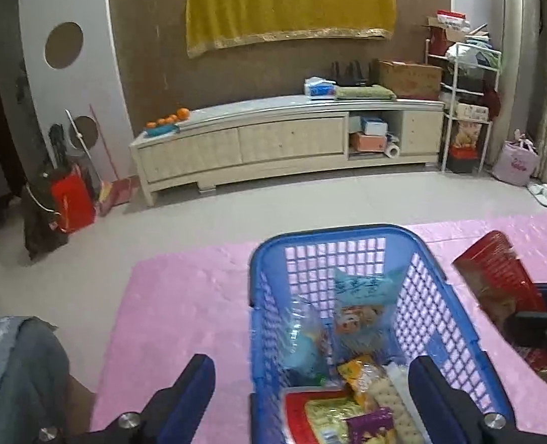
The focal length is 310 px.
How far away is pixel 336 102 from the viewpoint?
1.472 m

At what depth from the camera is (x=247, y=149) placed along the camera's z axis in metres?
1.566

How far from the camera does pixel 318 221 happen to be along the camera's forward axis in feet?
4.378

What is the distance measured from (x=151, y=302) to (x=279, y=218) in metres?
0.974

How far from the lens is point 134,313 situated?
1.388 feet

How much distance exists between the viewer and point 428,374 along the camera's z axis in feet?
0.276

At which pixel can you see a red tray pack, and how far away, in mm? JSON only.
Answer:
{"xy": [299, 420], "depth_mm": 230}

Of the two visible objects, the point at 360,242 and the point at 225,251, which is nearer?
the point at 360,242

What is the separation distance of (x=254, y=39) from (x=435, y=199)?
1291 mm

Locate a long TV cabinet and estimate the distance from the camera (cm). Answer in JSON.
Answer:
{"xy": [289, 137], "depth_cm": 155.4}

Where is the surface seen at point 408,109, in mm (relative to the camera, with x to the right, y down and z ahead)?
(709, -644, 1498)

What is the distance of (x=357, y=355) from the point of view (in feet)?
1.026

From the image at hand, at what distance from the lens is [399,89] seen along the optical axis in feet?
4.938

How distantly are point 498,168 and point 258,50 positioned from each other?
1611 mm

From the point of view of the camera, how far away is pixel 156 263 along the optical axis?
52.0 cm

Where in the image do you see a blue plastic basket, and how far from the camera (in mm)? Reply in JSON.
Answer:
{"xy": [486, 380], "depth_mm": 160}

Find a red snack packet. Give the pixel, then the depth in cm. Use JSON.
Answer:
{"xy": [500, 283], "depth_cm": 12.1}

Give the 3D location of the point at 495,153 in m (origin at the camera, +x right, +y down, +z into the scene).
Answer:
(1.380, -0.505, 1.566)

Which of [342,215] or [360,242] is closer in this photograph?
[360,242]

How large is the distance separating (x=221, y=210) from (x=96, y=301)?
2.374 ft

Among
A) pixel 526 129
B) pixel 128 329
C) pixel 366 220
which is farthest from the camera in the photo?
pixel 526 129
